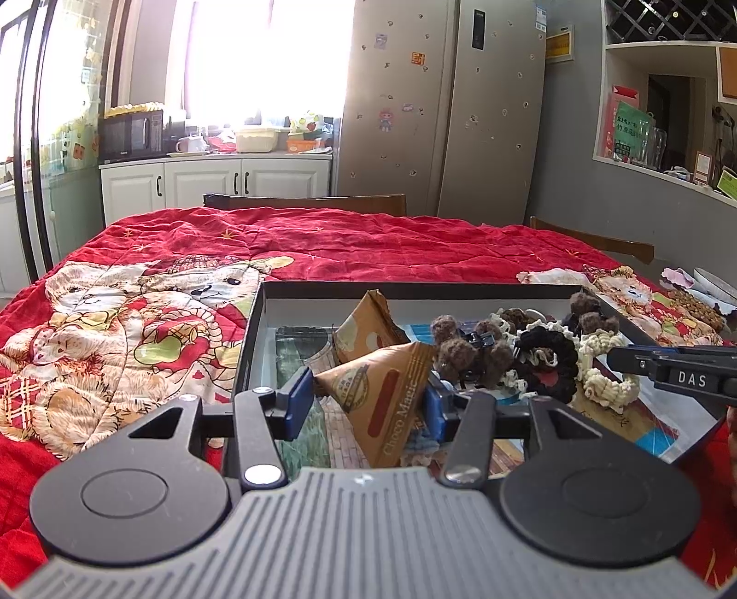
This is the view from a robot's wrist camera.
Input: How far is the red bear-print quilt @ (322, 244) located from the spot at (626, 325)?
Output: Looks like 14.7 inches.
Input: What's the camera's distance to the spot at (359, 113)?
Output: Estimated at 48.8 inches.
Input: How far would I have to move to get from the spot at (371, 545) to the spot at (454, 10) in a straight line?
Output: Approximately 65.0 inches.
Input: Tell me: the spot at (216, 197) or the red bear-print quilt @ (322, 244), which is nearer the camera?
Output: The red bear-print quilt @ (322, 244), it seems.
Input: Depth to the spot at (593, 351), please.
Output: 8.8 inches or so.
